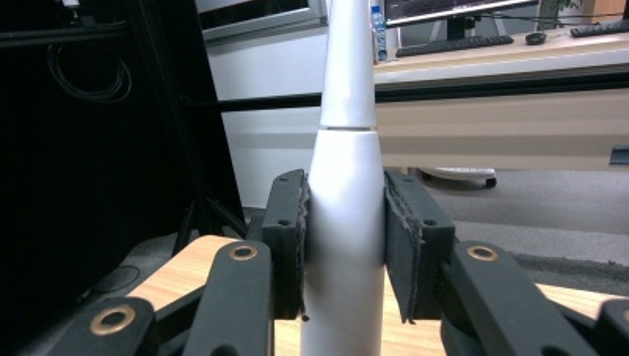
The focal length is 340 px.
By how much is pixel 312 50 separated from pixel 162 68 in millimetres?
581

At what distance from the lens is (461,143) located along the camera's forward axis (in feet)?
4.285

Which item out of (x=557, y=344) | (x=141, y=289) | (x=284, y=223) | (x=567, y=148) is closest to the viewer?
(x=557, y=344)

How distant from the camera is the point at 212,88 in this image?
132.9 cm

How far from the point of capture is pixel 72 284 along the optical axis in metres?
1.245

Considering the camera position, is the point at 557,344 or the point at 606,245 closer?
the point at 557,344

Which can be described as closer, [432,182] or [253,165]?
[253,165]

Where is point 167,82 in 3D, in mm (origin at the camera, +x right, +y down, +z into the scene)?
(-569, -370, 1312)

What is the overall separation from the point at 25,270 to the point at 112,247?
0.951 feet

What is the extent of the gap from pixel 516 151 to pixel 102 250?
63.62 inches

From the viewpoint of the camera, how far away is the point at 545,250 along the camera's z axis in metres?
1.320

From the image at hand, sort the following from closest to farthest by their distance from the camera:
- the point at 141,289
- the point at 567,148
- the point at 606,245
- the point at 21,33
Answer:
the point at 141,289 < the point at 21,33 < the point at 567,148 < the point at 606,245

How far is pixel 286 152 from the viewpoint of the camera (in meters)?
1.614

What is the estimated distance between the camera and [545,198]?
1641 millimetres

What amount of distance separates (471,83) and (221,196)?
1.102 metres

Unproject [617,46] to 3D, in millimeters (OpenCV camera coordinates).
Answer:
(900, -392, 1006)

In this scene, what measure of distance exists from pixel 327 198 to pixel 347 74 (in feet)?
0.114

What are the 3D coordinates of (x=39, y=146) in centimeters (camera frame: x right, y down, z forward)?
(-89.5, -10.3, 110.2)

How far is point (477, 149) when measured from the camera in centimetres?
129.3

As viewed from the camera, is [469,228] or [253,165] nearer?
[469,228]

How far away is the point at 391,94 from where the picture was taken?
101.7cm

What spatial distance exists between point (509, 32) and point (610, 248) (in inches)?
41.49

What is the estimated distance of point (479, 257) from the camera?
69 millimetres
